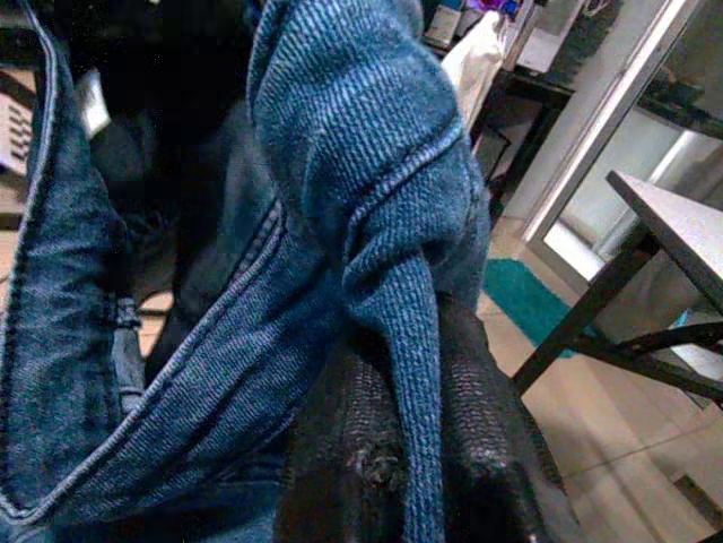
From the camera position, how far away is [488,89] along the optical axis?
0.888 metres

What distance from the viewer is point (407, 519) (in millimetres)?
58

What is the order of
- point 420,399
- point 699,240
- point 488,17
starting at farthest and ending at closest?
point 488,17, point 699,240, point 420,399

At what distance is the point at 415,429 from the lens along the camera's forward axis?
0.198 feet

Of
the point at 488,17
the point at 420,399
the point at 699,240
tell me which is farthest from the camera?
the point at 488,17

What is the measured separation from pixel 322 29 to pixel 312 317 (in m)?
0.064

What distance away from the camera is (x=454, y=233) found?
73mm

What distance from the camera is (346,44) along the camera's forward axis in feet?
0.235

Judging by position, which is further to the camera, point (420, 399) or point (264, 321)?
point (264, 321)

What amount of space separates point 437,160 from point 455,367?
1.27 inches

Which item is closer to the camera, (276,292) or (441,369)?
(441,369)

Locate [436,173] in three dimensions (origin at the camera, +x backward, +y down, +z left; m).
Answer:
(-0.072, -0.015, -0.012)

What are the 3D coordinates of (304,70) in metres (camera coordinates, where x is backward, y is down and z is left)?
(-0.074, -0.032, 0.009)

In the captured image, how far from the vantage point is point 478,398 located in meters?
0.063

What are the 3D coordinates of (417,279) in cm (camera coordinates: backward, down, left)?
(-6.7, 0.2, -0.9)

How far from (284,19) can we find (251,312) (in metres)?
0.065

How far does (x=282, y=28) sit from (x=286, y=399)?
8.2cm

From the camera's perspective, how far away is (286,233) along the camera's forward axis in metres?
0.106

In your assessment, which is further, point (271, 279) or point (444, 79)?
point (271, 279)

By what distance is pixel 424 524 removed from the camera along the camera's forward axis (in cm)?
5.8

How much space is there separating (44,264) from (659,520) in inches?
50.67

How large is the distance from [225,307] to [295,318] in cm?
1.8

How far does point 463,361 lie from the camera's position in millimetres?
68
